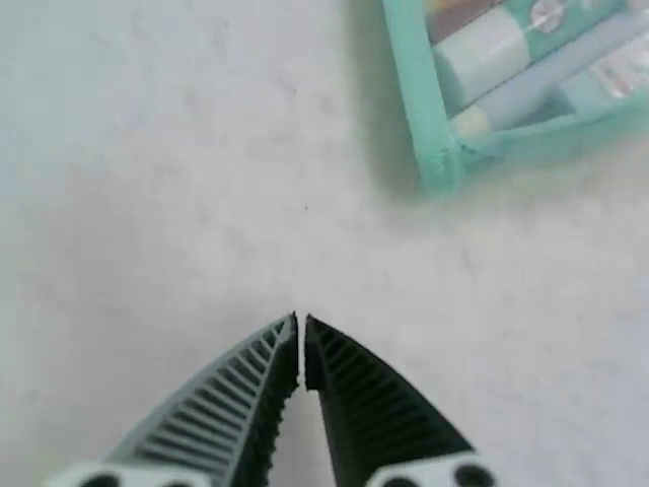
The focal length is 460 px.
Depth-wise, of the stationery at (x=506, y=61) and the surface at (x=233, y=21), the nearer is the stationery at (x=506, y=61).
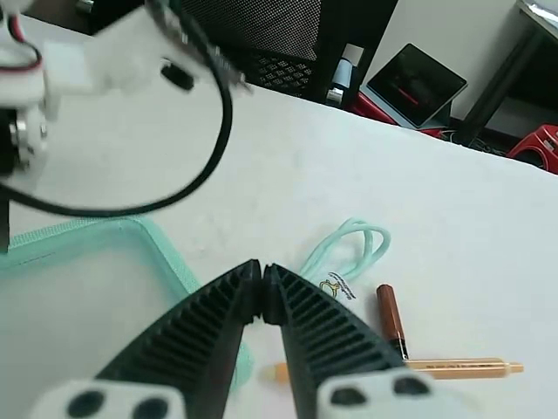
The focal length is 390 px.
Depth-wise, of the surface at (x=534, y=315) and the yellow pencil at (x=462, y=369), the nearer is the yellow pencil at (x=462, y=369).
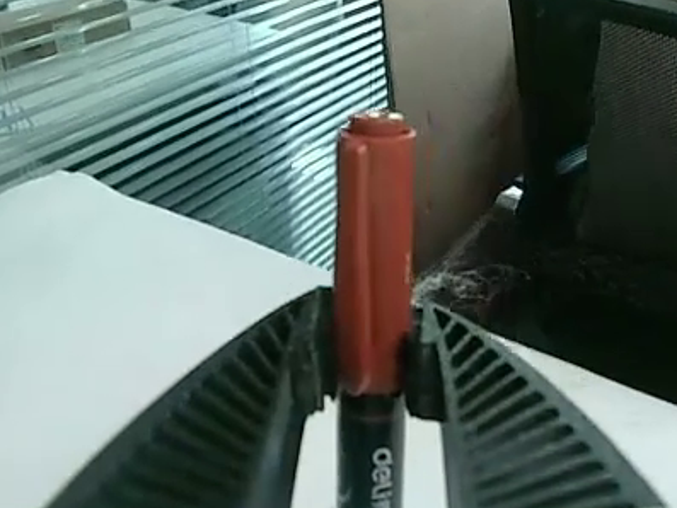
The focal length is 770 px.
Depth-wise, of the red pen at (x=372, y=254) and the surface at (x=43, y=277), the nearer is the red pen at (x=372, y=254).
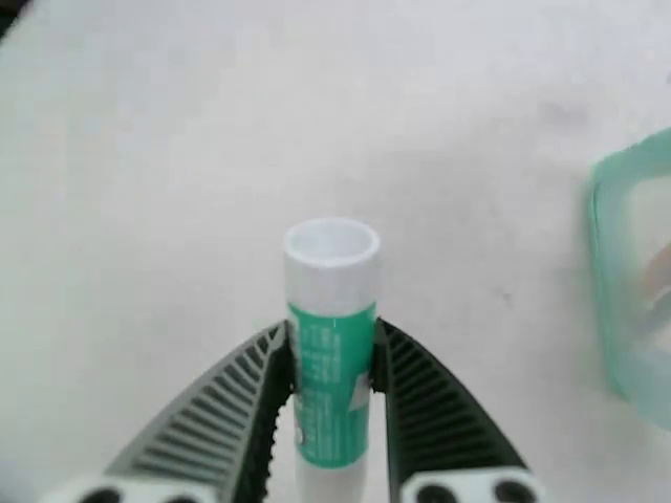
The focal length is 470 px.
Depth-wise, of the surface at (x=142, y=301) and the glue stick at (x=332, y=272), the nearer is the glue stick at (x=332, y=272).
